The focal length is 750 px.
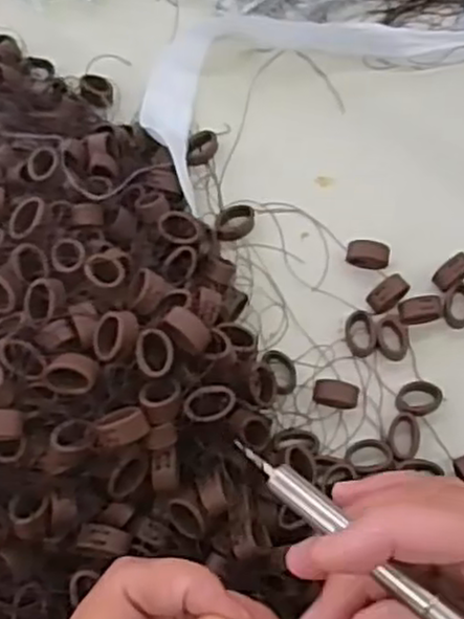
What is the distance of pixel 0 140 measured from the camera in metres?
0.380

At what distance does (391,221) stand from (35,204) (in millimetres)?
173

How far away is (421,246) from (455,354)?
0.187 ft

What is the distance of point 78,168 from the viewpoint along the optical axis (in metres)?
0.374

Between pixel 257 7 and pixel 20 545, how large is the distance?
12.17 inches

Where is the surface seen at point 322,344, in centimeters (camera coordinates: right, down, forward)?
(4.4, 1.7, 36.3)

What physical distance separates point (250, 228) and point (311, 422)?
0.349ft

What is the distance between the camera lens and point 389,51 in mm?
412

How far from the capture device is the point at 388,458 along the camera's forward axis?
0.334m

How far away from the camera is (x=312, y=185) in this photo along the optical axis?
394mm

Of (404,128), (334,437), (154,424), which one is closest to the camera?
(154,424)

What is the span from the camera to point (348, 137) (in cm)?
40.1

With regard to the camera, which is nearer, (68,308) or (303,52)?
(68,308)

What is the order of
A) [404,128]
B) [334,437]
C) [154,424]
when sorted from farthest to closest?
1. [404,128]
2. [334,437]
3. [154,424]

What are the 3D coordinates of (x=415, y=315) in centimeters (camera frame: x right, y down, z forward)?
(8.7, 0.3, 35.2)

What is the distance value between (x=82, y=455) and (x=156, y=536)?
0.050 meters

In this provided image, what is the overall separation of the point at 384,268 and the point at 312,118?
0.319ft

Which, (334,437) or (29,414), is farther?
(334,437)

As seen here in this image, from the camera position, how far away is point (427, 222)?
14.78 inches

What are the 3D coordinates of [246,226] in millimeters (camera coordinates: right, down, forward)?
(8, -43, 388)

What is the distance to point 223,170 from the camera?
1.325 feet

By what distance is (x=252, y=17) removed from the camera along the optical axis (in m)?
0.427

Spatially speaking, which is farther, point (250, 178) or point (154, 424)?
point (250, 178)
